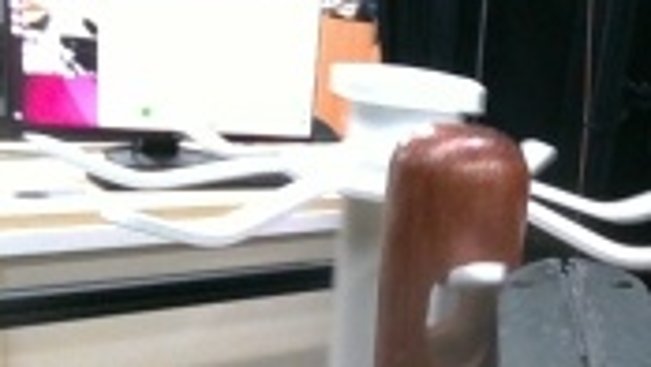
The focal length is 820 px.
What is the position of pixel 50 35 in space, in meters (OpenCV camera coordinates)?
(-0.470, -0.253, 1.593)

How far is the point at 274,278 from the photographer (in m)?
1.138

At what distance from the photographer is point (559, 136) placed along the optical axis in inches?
54.55

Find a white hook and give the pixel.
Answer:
(465, 282)

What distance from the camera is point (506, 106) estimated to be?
135.1cm

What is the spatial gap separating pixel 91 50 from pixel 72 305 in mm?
739

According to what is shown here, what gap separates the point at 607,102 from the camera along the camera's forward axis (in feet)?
4.391

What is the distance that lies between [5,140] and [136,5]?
0.375 m

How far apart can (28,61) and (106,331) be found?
49.9cm

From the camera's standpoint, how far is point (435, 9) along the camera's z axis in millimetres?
1864

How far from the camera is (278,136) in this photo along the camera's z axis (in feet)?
6.025

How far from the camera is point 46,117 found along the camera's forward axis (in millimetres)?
1624

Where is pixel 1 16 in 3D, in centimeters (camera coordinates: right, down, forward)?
(-53.7, -27.6, 156.2)

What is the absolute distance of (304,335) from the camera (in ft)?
5.619

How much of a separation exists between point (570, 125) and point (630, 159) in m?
0.149
